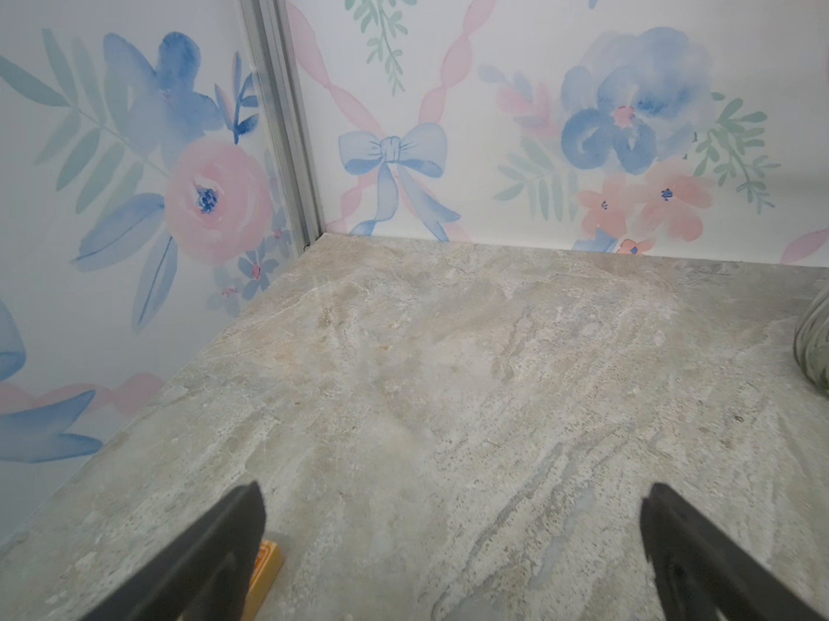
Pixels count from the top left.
How far is the fingertip position from the leaf at (23, 83)? I need it in centimetres. Number only. 36.0
